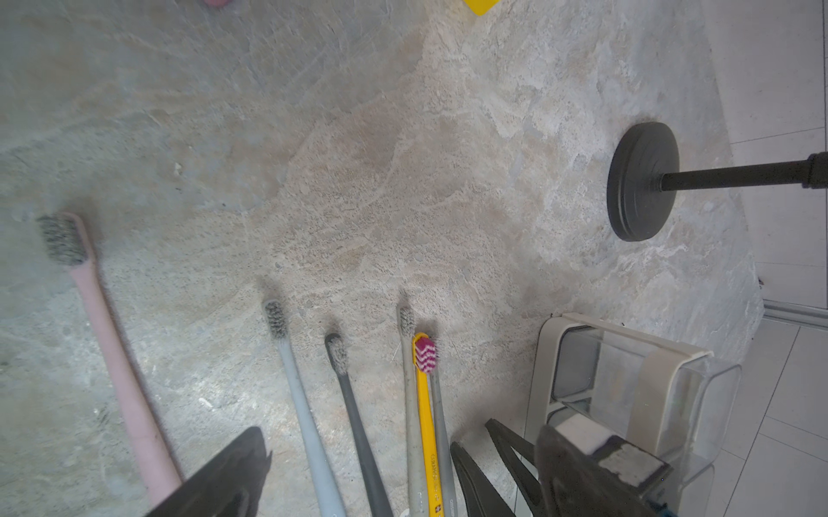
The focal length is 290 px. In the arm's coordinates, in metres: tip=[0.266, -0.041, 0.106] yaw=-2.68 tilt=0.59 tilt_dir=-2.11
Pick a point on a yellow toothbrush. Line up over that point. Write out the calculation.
Yellow toothbrush: pixel (424, 345)
Going straight down, the gripper lands at: (332, 343)
Offset right in the image: about 0.062 m
Offset up in the image: about -0.014 m
Image right, in the arm's axes = (cos(yaw), sin(yaw)) = (cos(-2.68), sin(-2.68)) = (-0.895, -0.445)
Image up, in the arm's axes = (-sin(yaw), cos(yaw)) = (0.445, -0.895)
Move = offset right * image right + offset up * image up = 0.062 * (-0.895, -0.445) + (-0.014) * (0.445, -0.895) = (-0.062, -0.015) m
New position = tip + move = (0.266, -0.041) + (-0.062, -0.015) = (0.204, -0.056) m
Length of the move = sqrt((-0.062)^2 + (-0.015)^2) = 0.064 m
Lined up before the move (within 0.02 m)? 0.064 >= 0.02, so no
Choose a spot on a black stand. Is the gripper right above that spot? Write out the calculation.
Black stand: pixel (645, 180)
Going straight down, the gripper lands at: (332, 343)
Offset right in the image: about 0.315 m
Offset up in the image: about 0.100 m
Image right, in the arm's axes = (cos(yaw), sin(yaw)) = (cos(-2.68), sin(-2.68)) = (-0.895, -0.445)
Image up, in the arm's axes = (-sin(yaw), cos(yaw)) = (0.445, -0.895)
Move = offset right * image right + offset up * image up = 0.315 * (-0.895, -0.445) + 0.100 * (0.445, -0.895) = (-0.237, -0.230) m
New position = tip + move = (0.266, -0.041) + (-0.237, -0.230) = (0.029, -0.271) m
Length of the move = sqrt((-0.237)^2 + (-0.230)^2) = 0.330 m
Lined up (within 0.02 m)? 0.330 >= 0.02, so no
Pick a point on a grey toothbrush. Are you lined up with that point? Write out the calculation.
Grey toothbrush: pixel (375, 489)
Going straight down, the gripper lands at: (332, 343)
Offset right in the image: about 0.028 m
Offset up in the image: about -0.111 m
Image right, in the arm's axes = (cos(yaw), sin(yaw)) = (cos(-2.68), sin(-2.68)) = (-0.895, -0.445)
Image up, in the arm's axes = (-sin(yaw), cos(yaw)) = (0.445, -0.895)
Move = offset right * image right + offset up * image up = 0.028 * (-0.895, -0.445) + (-0.111) * (0.445, -0.895) = (-0.074, 0.087) m
New position = tip + move = (0.266, -0.041) + (-0.074, 0.087) = (0.192, 0.046) m
Length of the move = sqrt((-0.074)^2 + 0.087^2) = 0.114 m
Lined up (within 0.02 m)? 0.114 >= 0.02, so no
